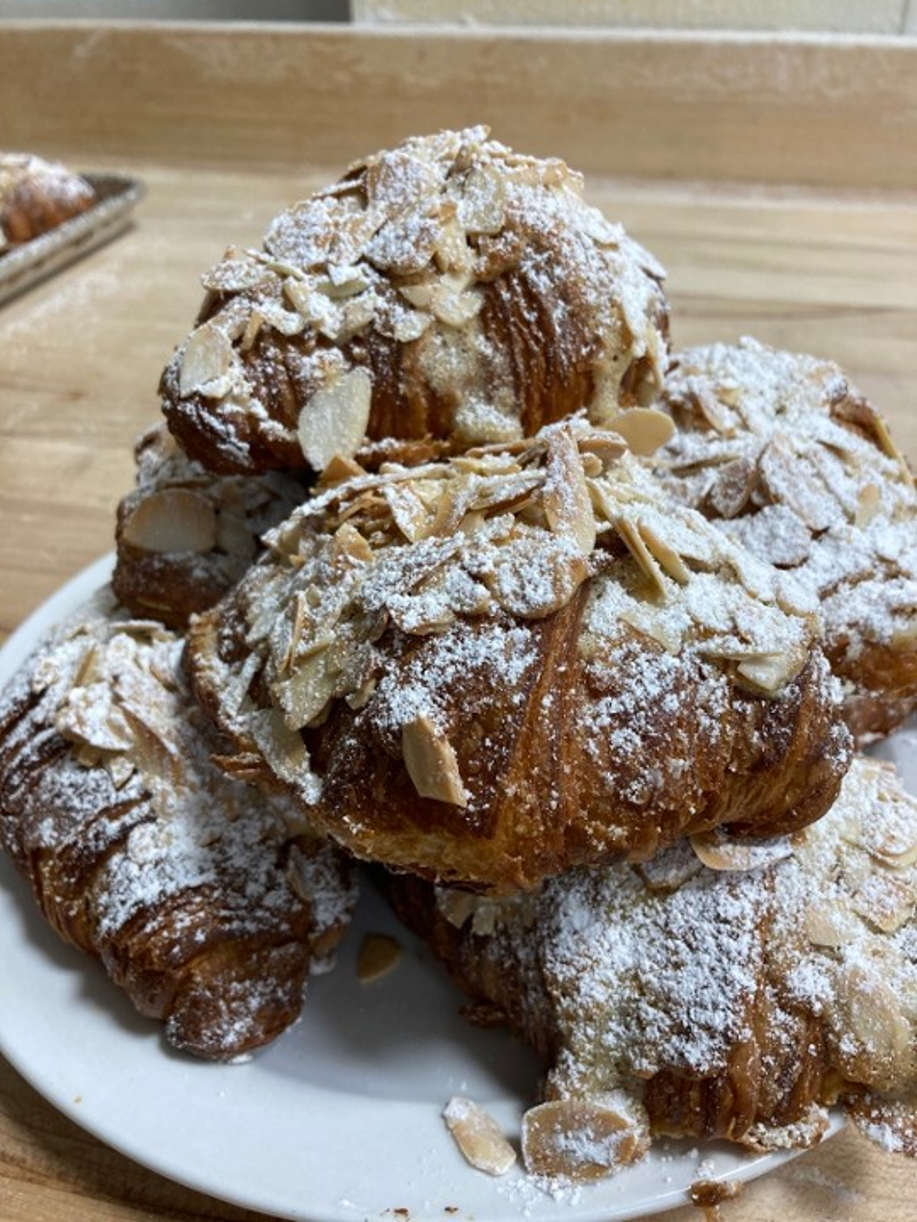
What's the distance between the sliced almond near (583, 1137) and the sugar-dusted pastry near (518, 669) in inches? 3.4 inches
Could a parallel gripper set to 2 inches close around the sugar-dusted pastry near (518, 669)? no
The almond crumb near (478, 1136): how wide in inches? 0.3 inches
What's the minimum gripper opening that fits around the sliced almond near (583, 1137) in inches? 0.6 inches
How long do you think the sliced almond near (583, 1137) is in inches? 0.9 inches
